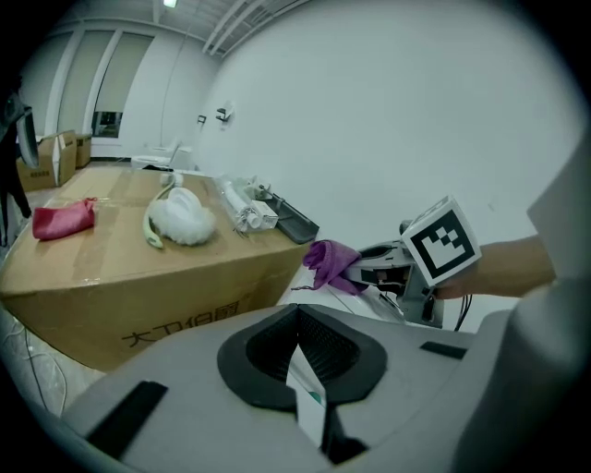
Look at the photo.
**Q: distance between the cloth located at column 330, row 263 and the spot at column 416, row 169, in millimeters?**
About 374mm

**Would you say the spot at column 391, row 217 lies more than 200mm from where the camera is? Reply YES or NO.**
YES

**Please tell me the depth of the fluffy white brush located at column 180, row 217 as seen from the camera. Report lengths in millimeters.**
About 229mm

